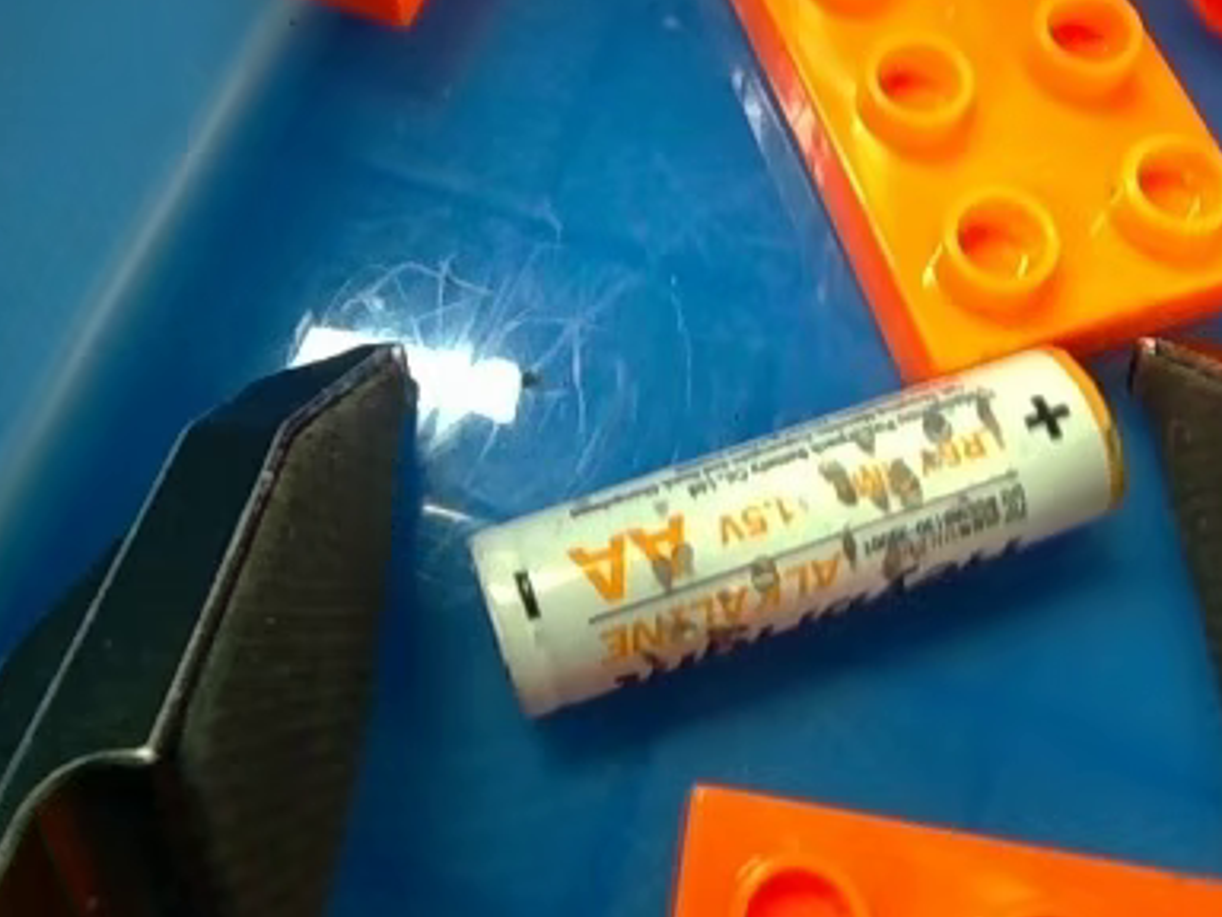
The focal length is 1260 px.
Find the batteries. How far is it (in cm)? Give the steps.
Pixel: (800, 523)
Opposite edges: (495, 627), (1108, 423)
Apparent size = √((1108 - 495)² + (627 - 423)²) = 646 px
True size ≈ 4.8 cm
Distance from the camera = focal length × true size / apparent size = 1260 × 4.8 / 646 = 9.4 cm
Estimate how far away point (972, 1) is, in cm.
11.3
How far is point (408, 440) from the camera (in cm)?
10.8
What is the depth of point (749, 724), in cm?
9.7
